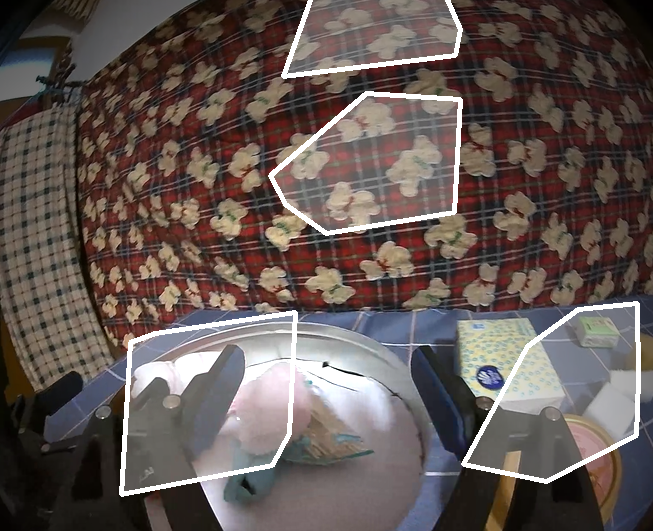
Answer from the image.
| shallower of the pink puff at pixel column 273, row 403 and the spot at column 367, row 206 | The pink puff at pixel column 273, row 403. |
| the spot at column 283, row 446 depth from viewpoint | 14.2 cm. |
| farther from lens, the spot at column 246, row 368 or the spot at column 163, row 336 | The spot at column 163, row 336. |
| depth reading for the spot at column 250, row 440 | 14.2 cm. |
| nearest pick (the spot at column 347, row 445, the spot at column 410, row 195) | The spot at column 347, row 445. |
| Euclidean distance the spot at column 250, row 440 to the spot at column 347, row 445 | 6.7 cm. |
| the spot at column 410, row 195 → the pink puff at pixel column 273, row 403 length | 30.0 cm. |
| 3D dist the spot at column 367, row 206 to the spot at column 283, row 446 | 30.8 cm. |
